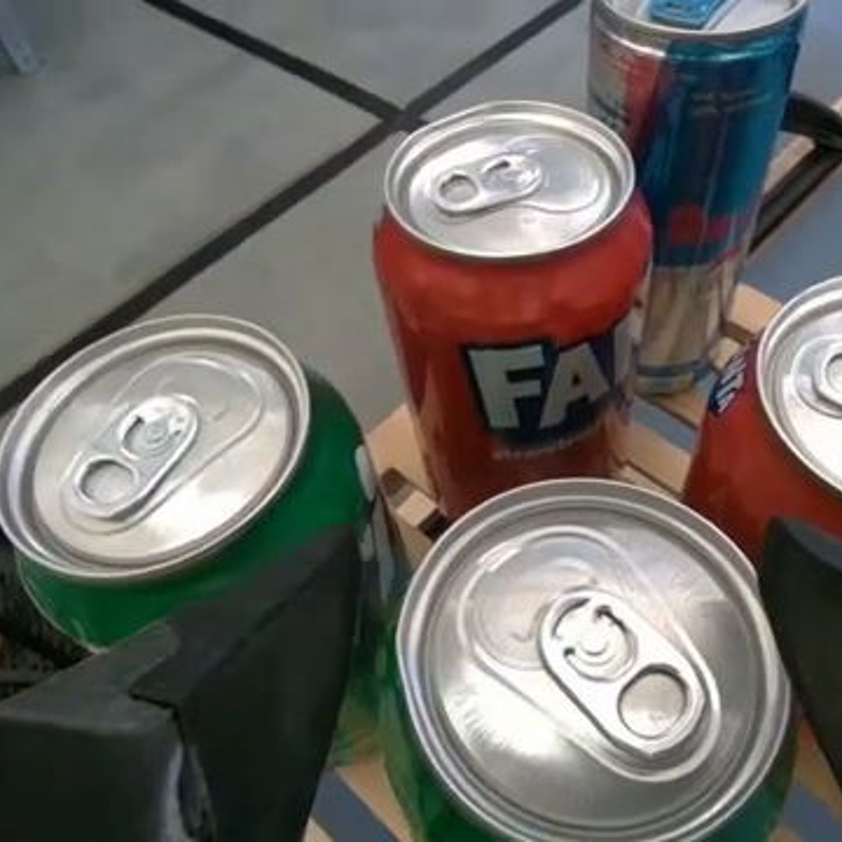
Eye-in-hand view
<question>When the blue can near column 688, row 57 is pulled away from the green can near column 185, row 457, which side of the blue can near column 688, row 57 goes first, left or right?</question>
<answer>Right</answer>
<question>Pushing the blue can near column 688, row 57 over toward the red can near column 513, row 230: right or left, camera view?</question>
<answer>Left</answer>
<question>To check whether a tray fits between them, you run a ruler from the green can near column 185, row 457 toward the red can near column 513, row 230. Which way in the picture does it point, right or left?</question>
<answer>Right</answer>
